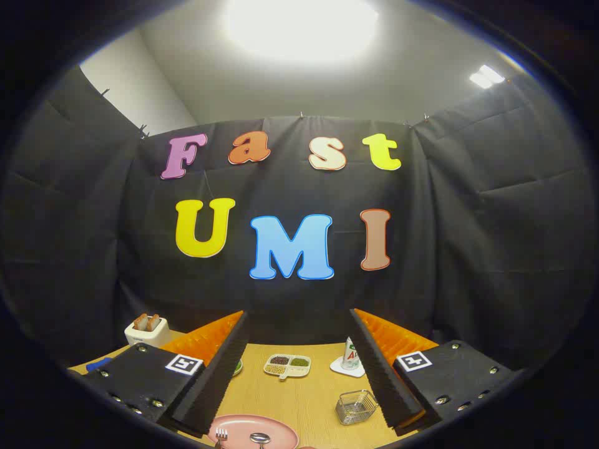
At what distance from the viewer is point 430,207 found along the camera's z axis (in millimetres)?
788

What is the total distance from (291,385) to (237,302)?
460 millimetres

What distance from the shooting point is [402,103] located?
1288 mm

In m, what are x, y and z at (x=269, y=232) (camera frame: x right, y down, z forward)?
(-0.122, 0.038, 0.817)

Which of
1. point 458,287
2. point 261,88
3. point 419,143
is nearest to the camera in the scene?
point 458,287

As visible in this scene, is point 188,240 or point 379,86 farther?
point 379,86

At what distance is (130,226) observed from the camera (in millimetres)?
798

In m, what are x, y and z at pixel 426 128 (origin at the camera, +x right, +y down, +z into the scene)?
(0.701, -0.624, 0.853)

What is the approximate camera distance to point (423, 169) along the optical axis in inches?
32.81

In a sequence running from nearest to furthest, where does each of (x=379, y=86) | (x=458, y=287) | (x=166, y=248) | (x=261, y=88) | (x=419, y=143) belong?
(x=458, y=287) → (x=166, y=248) → (x=419, y=143) → (x=379, y=86) → (x=261, y=88)

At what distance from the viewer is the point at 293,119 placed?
35.51 inches

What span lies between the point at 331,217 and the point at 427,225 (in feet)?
1.427

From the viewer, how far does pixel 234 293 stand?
0.781 meters

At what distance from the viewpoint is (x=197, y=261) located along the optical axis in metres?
0.795

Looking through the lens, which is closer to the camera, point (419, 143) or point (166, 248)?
point (166, 248)

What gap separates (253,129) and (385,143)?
659 mm

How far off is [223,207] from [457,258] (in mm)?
1019

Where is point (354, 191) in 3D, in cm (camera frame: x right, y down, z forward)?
(23.4, -16.3, 84.7)

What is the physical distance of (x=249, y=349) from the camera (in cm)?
66.3

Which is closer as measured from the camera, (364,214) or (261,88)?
(364,214)

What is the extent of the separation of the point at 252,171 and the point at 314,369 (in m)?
0.931

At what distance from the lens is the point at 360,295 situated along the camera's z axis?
792 mm

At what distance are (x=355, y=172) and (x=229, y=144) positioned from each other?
0.613 meters
